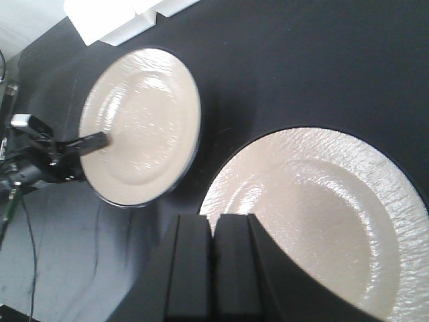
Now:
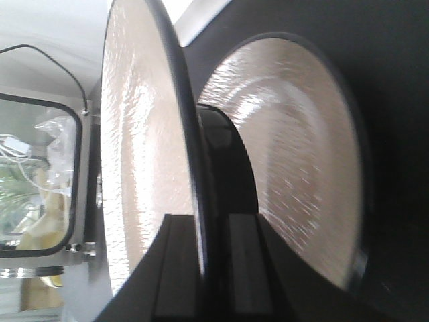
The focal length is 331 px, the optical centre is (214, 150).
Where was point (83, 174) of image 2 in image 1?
out of view
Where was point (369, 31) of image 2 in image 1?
[205, 57]
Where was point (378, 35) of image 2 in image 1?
[208, 60]
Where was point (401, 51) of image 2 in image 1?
[215, 69]
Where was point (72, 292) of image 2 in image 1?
out of view
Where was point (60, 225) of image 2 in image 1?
out of view
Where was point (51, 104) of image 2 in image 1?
out of view
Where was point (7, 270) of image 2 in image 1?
out of view
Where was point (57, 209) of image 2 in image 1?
out of view
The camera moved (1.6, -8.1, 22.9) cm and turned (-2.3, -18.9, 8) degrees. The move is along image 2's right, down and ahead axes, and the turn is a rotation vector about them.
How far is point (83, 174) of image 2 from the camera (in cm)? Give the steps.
Same point in image 1: out of view, so can't triangulate
Depth by eye ≈ 89.1 cm
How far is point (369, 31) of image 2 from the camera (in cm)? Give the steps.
Same point in image 1: (205, 57)
Lens distortion: small
Corrected for the turn = (205, 57) rotated by (2.3, 18.9, -8) degrees = (303, 33)
Shift in x = 303 - 369 = -66 px
Pixels from centre = 303 - 214 = 89 px
Depth = (focal length * move right - pixels from centre * move ahead) / shift = (331 * 1.6 - 89 * 22.9) / (-66) = (529.6 - 2038.1) / (-66) = -1508.5 / (-66) = 22.9 cm
